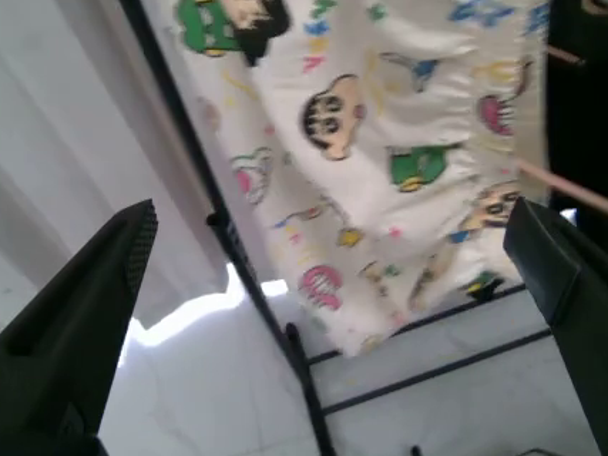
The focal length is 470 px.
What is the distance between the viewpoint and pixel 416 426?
110.6 cm

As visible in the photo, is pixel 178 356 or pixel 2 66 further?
pixel 178 356

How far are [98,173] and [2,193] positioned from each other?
0.228 m

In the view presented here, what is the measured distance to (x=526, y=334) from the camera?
3.888 feet

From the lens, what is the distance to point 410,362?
3.947ft

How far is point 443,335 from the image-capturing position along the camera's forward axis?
1235 mm

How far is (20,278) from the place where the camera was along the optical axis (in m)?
1.296

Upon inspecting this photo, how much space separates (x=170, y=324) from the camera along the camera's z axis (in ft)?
4.398

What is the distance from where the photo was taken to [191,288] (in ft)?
4.555

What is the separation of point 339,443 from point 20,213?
3.190 feet

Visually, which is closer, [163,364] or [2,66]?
[2,66]

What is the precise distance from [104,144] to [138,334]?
58.8 centimetres

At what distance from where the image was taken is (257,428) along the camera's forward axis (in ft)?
3.808

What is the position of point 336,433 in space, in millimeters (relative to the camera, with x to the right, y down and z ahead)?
(80, 506, 1126)

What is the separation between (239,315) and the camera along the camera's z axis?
1.325 m

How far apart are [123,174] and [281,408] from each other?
2.332 feet

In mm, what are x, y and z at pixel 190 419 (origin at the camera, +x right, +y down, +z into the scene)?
(-299, 503, 1194)

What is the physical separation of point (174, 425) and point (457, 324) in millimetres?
800

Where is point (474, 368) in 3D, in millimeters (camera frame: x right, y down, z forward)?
(431, 354, 1162)

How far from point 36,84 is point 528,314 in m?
1.268
